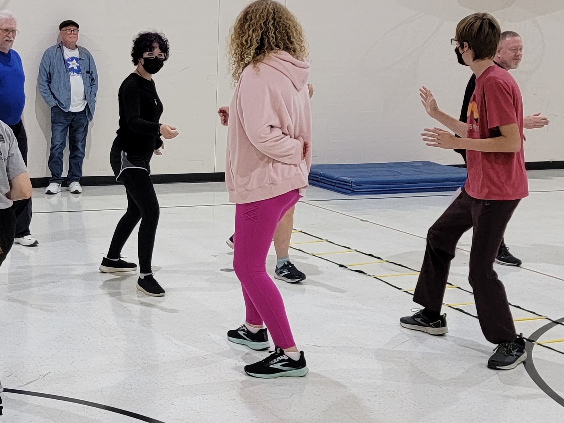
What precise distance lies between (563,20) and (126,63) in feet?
21.0

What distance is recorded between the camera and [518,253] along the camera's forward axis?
7348 millimetres

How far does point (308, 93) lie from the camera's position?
5022 mm

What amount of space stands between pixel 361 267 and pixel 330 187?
13.2 feet

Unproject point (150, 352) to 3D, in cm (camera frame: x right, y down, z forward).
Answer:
(-68, 73, 468)

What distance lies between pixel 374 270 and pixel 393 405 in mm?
2630

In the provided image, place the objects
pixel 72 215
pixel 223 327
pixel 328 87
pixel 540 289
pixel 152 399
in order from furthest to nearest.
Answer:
pixel 328 87 → pixel 72 215 → pixel 540 289 → pixel 223 327 → pixel 152 399

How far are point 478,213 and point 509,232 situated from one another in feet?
12.6

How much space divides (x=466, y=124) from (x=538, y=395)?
148 centimetres

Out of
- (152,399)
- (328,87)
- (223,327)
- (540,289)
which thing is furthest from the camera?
(328,87)

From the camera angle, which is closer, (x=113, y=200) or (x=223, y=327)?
(x=223, y=327)

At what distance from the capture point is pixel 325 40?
1140 centimetres

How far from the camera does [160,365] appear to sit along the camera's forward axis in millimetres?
4485

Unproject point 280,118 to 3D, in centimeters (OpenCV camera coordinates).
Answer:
(-1, -42, 407)

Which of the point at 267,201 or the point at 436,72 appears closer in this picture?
the point at 267,201

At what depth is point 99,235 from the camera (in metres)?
7.63

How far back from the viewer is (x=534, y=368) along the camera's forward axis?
4593mm

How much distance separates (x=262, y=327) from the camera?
473cm

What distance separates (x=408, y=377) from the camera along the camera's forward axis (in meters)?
4.43

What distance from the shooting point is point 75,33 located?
9.78 meters

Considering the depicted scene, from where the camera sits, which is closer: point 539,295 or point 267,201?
point 267,201

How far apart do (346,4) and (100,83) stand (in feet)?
10.9

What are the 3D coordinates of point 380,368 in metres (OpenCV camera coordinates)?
(0.50, 0.80, 4.56)
